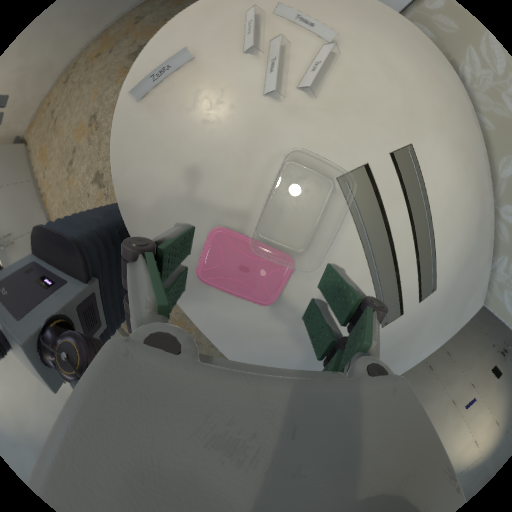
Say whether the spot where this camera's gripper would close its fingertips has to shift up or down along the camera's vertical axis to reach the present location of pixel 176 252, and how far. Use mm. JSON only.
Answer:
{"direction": "up", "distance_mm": 20}

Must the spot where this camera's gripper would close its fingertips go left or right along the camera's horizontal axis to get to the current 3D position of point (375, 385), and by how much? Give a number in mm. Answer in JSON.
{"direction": "right", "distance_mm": 30}

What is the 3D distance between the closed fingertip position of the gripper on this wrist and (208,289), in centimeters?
37.8

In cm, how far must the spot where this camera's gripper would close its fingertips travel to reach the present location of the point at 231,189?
31.4

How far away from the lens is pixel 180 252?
10.5 centimetres

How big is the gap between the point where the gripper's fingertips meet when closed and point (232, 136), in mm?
352

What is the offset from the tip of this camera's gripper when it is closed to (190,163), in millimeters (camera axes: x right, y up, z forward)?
(-140, 217, 244)

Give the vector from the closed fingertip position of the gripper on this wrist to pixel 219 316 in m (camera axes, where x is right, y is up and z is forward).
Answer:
(-0.099, -0.147, 0.383)

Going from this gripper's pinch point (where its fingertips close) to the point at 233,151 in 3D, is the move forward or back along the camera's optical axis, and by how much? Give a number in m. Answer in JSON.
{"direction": "forward", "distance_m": 0.237}

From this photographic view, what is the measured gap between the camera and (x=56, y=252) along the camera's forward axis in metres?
0.333

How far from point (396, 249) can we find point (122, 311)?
925 millimetres

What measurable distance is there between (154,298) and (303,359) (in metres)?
0.655

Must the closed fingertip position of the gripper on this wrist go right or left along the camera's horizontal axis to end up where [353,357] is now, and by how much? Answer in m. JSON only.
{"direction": "right", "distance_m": 0.036}

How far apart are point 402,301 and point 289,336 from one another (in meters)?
0.391

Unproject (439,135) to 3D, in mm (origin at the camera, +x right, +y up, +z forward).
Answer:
(537, 353, 309)

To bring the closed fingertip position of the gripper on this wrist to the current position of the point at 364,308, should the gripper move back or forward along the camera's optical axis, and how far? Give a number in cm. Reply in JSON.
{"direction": "back", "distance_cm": 4.1}

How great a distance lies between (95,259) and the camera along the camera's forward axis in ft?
1.312

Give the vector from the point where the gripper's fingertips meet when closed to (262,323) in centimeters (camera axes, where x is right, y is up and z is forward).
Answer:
(1.9, -16.9, 39.1)

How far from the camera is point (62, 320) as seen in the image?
0.257m

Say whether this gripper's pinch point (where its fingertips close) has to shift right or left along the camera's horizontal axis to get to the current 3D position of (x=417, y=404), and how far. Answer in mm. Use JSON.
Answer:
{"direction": "right", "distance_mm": 43}
